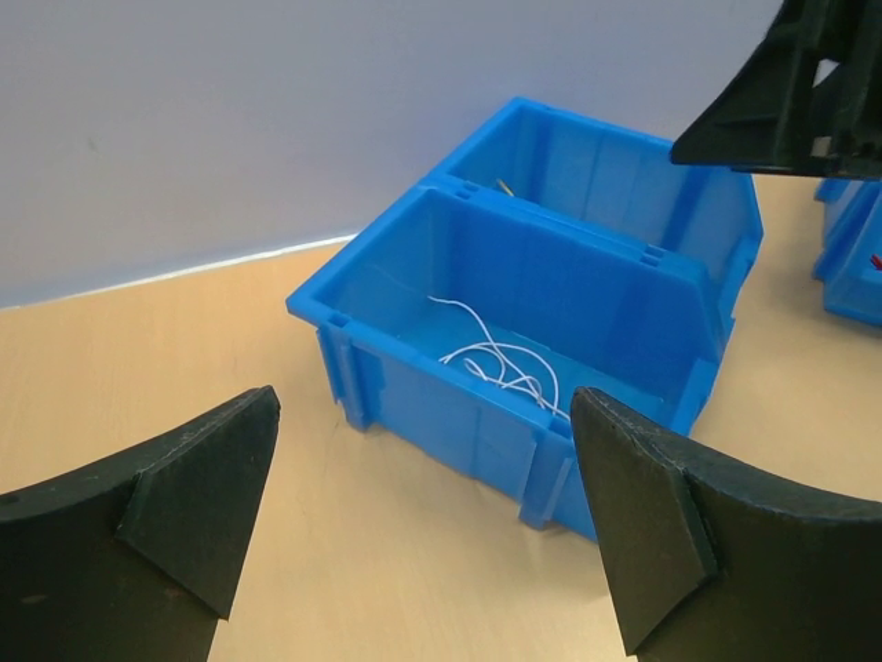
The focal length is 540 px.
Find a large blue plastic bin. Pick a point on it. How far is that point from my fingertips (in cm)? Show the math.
Where the fingertips would meet: at (423, 397), depth ~ 14.9 cm
Large blue plastic bin: at (626, 313), depth ~ 36.5 cm
Ahead = object depth - fingertip depth = 36.5 - 14.9 = 21.6 cm
Right of the fingertips ~ 12.9 cm
Down from the fingertips ~ -3.3 cm
Straight-line distance = sqrt(ahead**2 + right**2 + down**2) = sqrt(21.6**2 + 12.9**2 + (-3.3)**2) = 25.4 cm
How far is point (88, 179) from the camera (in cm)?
41.9
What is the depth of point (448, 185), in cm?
38.8
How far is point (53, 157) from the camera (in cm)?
39.9
